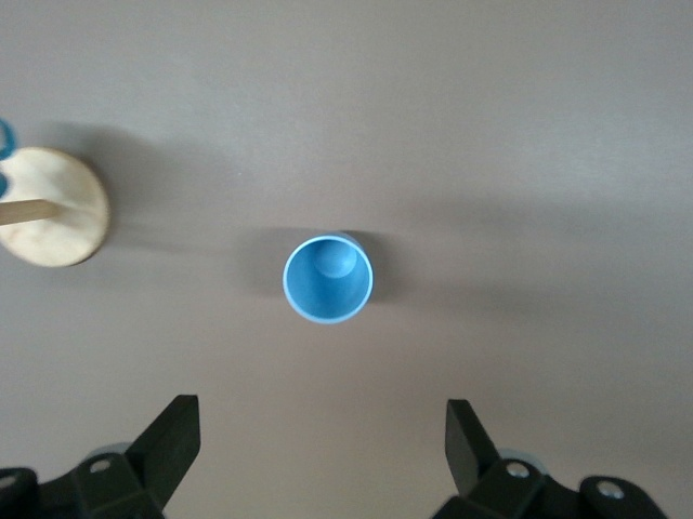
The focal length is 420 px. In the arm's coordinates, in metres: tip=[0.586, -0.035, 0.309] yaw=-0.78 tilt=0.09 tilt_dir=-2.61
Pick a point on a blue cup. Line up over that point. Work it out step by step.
Blue cup: pixel (328, 270)
Going straight down, the gripper lands at: (347, 270)
Offset right in the image: about -0.020 m
Offset up in the image: about 0.000 m
Image right, in the arm's axes = (cos(yaw), sin(yaw)) = (cos(-0.78), sin(-0.78)) = (0.711, -0.703)
Image up, in the arm's axes = (-sin(yaw), cos(yaw)) = (0.703, 0.711)
Move = offset right * image right + offset up * image up = -0.020 * (0.711, -0.703) + 0.000 * (0.703, 0.711) = (-0.014, 0.014) m
Target = tip + move = (0.586, -0.035) + (-0.014, 0.014) = (0.572, -0.021) m
Length of the move = sqrt((-0.014)^2 + 0.014^2) = 0.01980 m
Lined up to begin with (within 0.02 m)? 0.01980 < 0.02, so yes
